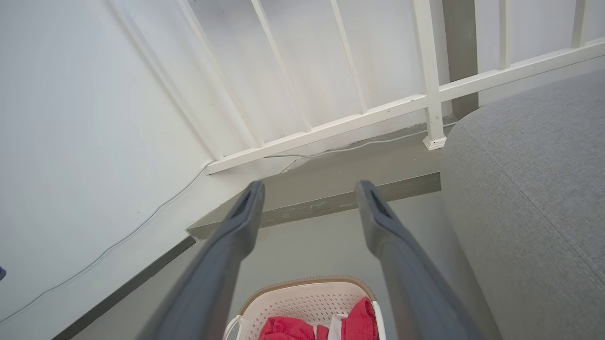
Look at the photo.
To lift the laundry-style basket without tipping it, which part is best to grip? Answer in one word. Handle
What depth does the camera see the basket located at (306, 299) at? 479 mm.
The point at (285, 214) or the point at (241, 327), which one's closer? The point at (241, 327).
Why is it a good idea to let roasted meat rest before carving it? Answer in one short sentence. Resting helps the meat keep its juices when it is cut.
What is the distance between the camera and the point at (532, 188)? 243 mm.
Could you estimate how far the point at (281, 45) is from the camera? 891 mm.
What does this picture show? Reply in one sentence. A two-fingered gripper points toward a light-coloured basket holding red and white items on a grey floor, with a white railing behind and a grey upholstered piece on the right.
